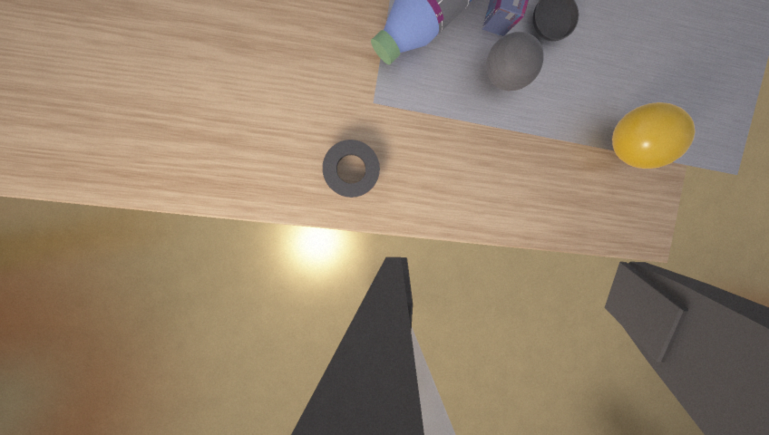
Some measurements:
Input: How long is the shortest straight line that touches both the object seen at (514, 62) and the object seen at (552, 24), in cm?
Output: 3
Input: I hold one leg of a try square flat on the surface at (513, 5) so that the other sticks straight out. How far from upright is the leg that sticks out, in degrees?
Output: 1
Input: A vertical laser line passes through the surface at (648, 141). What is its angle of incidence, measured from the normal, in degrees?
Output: 49
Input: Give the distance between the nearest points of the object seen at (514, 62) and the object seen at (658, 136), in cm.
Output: 11
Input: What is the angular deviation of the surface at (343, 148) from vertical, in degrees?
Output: 90
